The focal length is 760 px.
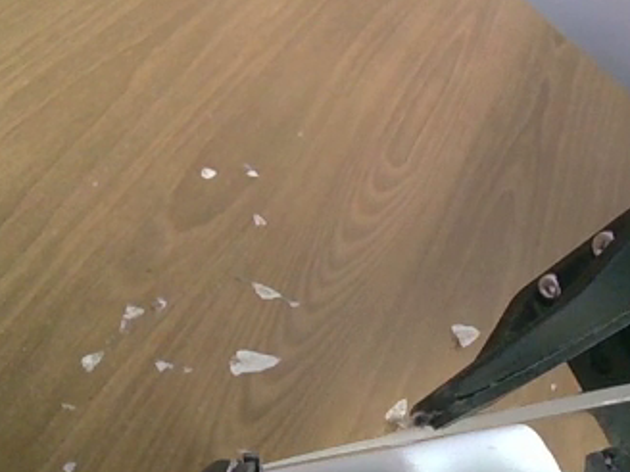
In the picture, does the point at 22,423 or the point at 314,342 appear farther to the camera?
the point at 314,342

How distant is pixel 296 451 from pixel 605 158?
35.0cm

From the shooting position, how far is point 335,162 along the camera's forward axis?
39.4 cm

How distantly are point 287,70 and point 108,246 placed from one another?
153 mm

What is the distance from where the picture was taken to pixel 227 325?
31.7cm

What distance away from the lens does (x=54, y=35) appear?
1.144 feet

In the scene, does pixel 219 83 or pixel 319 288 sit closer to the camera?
pixel 319 288

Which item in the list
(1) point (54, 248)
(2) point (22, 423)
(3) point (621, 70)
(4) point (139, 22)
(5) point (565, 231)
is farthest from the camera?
(3) point (621, 70)

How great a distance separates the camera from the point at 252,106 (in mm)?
385

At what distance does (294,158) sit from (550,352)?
260 millimetres

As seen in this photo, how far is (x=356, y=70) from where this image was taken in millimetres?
439

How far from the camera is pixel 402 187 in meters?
0.410

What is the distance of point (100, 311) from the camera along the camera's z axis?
0.295 meters

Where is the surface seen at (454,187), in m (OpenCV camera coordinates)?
(0.081, -0.028, 0.432)

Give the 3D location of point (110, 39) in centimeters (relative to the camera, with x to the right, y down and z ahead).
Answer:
(-9.4, -9.1, 36.3)

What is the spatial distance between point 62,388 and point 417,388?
15.5 centimetres

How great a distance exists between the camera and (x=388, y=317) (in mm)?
360

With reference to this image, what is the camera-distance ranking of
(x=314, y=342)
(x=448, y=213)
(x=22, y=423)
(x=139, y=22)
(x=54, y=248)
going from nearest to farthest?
(x=22, y=423), (x=54, y=248), (x=314, y=342), (x=139, y=22), (x=448, y=213)

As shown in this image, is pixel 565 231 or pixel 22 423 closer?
pixel 22 423

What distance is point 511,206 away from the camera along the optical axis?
45.0cm

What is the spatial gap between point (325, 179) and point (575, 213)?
19.2 cm

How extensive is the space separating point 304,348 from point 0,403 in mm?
120

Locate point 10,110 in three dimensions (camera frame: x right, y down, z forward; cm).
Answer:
(-12.1, -5.1, 32.0)
